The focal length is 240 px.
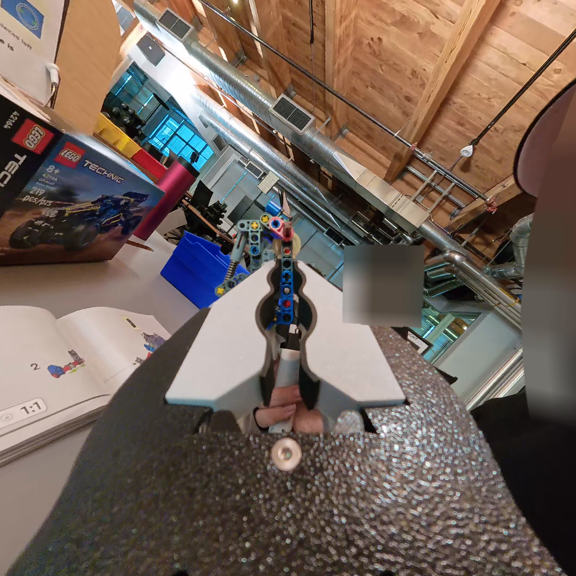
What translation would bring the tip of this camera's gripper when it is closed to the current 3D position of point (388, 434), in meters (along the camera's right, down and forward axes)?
(0.024, 0.049, -0.096)

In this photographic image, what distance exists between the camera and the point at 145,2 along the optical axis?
4244 millimetres

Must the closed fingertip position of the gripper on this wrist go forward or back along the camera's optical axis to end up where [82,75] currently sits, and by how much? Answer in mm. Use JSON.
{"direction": "forward", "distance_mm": 143}

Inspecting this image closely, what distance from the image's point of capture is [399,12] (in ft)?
7.52

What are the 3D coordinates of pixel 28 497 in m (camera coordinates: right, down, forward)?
(-0.134, 0.108, 0.124)

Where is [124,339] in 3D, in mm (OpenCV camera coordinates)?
(-163, 51, 241)

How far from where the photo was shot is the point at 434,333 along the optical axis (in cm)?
473.9

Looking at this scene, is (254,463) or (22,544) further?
(22,544)

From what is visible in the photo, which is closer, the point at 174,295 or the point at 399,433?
the point at 399,433

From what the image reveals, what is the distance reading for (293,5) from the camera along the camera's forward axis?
303.1 cm

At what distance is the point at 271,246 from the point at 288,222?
2.0cm

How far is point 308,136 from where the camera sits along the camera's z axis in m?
3.68

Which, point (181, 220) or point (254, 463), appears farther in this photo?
point (181, 220)

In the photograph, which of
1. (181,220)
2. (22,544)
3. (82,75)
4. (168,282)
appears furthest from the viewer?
(181,220)

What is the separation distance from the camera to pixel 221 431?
5.6 cm

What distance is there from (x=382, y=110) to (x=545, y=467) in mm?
4201

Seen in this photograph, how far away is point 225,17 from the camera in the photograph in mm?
3159

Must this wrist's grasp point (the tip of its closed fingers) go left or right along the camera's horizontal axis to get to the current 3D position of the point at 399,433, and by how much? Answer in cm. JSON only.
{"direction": "right", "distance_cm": 2.6}

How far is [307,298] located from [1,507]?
178 mm

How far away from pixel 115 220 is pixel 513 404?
53.6 centimetres

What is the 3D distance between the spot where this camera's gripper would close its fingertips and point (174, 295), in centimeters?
37.9

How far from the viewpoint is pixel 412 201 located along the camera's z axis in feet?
11.62

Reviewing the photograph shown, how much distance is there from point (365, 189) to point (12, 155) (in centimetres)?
399.3

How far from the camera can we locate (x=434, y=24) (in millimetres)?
2171

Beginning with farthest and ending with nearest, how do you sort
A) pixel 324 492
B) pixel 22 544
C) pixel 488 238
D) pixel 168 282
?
1. pixel 488 238
2. pixel 168 282
3. pixel 22 544
4. pixel 324 492

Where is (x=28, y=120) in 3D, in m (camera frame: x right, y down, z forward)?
(-0.180, -0.116, 0.168)

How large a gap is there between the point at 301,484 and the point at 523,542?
3.9 cm
